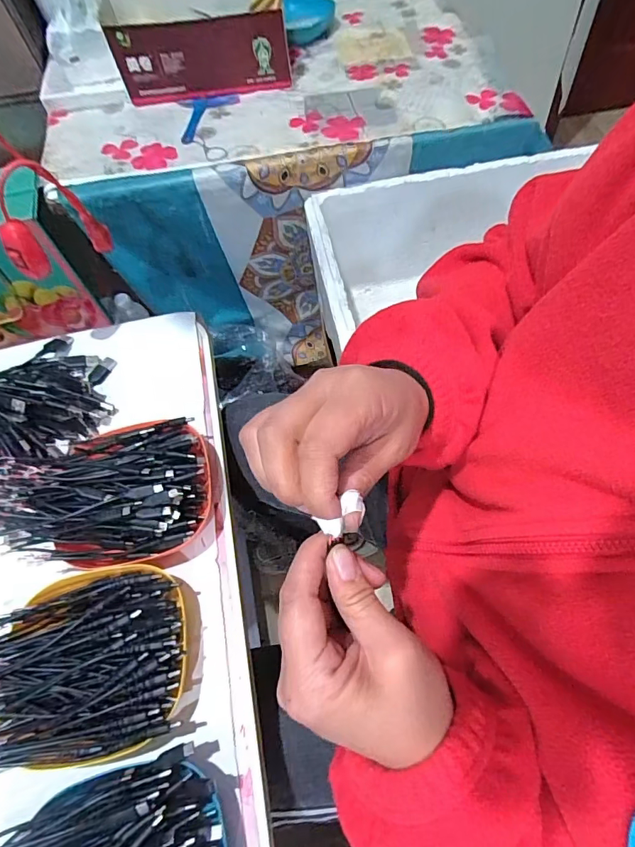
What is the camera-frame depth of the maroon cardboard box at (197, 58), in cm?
66.2
